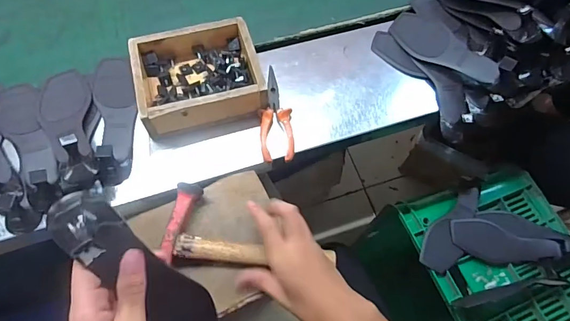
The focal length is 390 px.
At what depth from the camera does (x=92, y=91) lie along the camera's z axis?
0.607 meters

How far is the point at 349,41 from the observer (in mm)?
668

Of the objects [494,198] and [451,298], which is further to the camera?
[494,198]

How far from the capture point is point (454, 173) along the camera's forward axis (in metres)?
1.232

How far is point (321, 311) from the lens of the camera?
41.6 centimetres

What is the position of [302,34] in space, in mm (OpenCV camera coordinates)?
(31, -228, 693)

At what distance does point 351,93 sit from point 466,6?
0.275m

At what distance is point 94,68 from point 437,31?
1.872 ft

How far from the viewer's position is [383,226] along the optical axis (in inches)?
44.68

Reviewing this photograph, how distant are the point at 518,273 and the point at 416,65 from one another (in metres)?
0.448

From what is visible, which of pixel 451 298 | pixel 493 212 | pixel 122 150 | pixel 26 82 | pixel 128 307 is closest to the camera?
pixel 128 307

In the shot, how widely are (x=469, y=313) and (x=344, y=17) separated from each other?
1.890ft

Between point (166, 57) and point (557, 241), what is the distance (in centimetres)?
77.9

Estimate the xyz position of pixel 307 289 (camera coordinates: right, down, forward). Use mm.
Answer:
(24, 137, 421)

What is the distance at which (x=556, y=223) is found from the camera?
0.785 m

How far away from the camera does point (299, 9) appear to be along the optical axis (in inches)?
28.04

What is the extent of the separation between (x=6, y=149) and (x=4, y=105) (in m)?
0.080

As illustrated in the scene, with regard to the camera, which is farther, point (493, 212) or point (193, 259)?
point (493, 212)

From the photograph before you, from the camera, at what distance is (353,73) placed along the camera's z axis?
25.42 inches

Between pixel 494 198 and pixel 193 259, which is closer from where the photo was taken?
pixel 193 259

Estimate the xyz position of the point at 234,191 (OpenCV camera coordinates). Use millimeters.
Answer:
(-67, 41, 516)

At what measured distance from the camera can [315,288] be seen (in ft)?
1.384

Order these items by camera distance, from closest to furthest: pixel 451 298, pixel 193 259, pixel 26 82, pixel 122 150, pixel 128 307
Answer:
1. pixel 128 307
2. pixel 193 259
3. pixel 122 150
4. pixel 26 82
5. pixel 451 298
